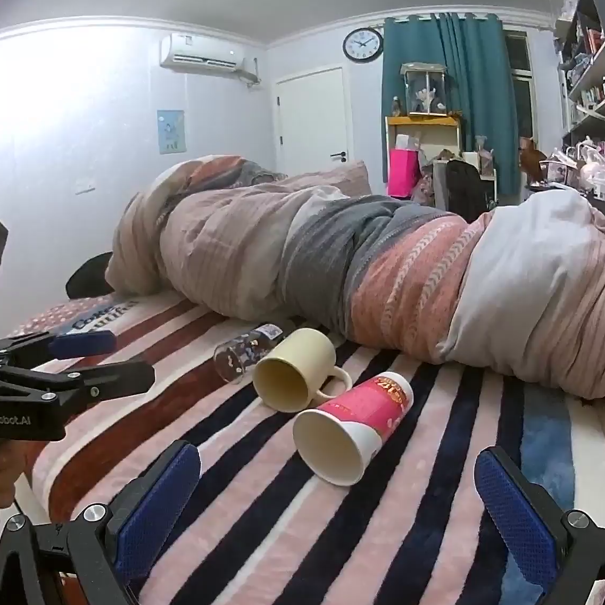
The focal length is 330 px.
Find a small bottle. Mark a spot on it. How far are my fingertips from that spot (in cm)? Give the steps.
Where the fingertips would meet: pixel (336, 442), depth ≈ 12.9 cm
Small bottle: pixel (244, 350), depth ≈ 45.5 cm
Ahead = object depth - fingertip depth = 45.5 - 12.9 = 32.6 cm
Right of the fingertips ≈ -12.8 cm
Down from the fingertips ≈ -3.8 cm
Distance = √(ahead² + right² + down²) = √(32.6² + (-12.8)² + (-3.8)²) = 35.2 cm
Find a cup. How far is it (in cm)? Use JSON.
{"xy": [339, 437], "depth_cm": 29.1}
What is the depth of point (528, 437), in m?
0.32
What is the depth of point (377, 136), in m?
2.58
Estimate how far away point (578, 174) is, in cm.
100.2
